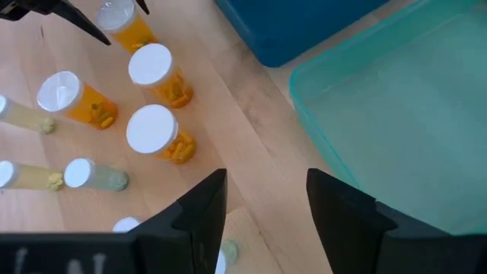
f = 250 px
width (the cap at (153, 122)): 1.7 inches
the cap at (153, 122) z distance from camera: 8.1 inches
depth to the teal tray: 9.7 inches
